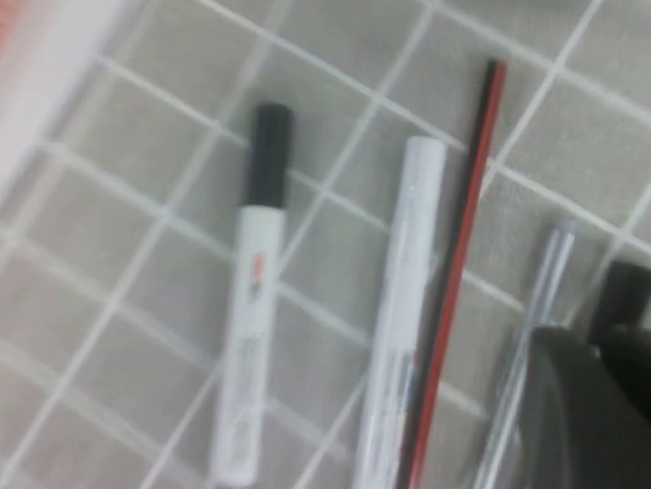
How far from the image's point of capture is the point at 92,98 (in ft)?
0.936

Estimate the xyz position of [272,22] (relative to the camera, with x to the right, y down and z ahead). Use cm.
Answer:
(-2.0, -8.4, 27.6)

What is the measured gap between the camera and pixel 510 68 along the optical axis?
0.867 ft

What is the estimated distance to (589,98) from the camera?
261mm

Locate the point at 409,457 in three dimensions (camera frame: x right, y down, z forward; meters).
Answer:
(0.029, 0.075, 0.262)

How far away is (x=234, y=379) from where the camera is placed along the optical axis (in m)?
0.260

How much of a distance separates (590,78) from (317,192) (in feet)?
0.338

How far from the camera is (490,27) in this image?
265mm

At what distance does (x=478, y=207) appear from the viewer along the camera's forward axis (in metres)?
0.265

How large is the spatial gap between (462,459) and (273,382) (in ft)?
0.236

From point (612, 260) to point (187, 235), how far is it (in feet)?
0.501

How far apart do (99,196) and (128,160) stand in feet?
0.060

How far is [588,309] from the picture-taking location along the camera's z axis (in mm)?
258

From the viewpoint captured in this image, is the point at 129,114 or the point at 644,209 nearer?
the point at 644,209

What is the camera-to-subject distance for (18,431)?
28.4 cm

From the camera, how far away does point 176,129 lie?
0.920 feet

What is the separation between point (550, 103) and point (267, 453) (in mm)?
161

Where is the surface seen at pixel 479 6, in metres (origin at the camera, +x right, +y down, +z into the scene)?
(0.055, -0.085, 0.266)

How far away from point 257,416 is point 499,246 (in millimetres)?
105
